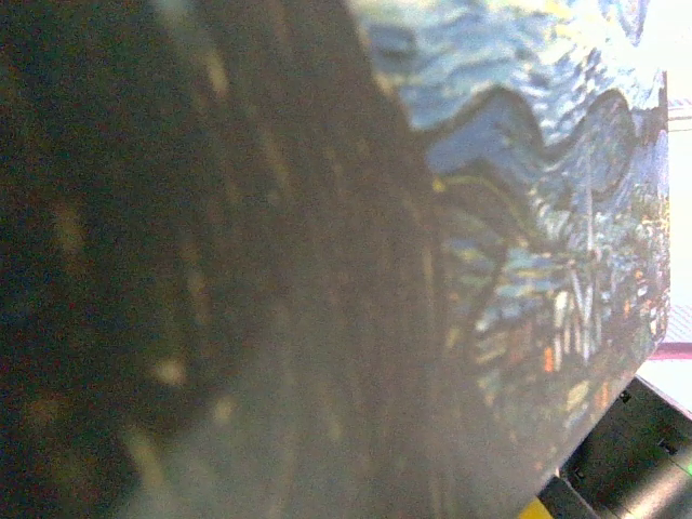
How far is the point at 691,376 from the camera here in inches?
24.47

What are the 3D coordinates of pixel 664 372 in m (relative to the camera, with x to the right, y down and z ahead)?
(0.487, 0.168, 0.630)

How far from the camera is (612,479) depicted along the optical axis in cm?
18.5

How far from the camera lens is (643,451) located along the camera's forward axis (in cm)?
18.0

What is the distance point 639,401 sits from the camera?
185 mm

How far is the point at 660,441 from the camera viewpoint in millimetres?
177

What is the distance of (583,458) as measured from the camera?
19.5cm

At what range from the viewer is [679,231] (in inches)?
25.94

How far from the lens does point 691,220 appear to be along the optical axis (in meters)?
0.659

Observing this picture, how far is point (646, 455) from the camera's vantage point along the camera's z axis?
0.589 ft
